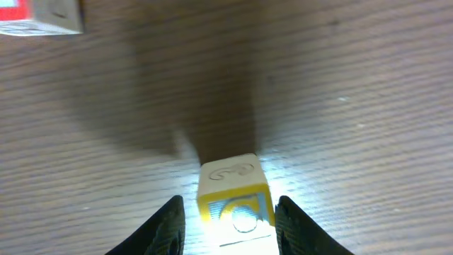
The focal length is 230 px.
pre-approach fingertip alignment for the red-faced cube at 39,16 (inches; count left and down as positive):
[2.4, -2.8]
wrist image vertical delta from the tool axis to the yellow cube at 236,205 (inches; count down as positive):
-0.2
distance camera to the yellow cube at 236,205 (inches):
3.5
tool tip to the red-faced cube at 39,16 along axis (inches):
0.5
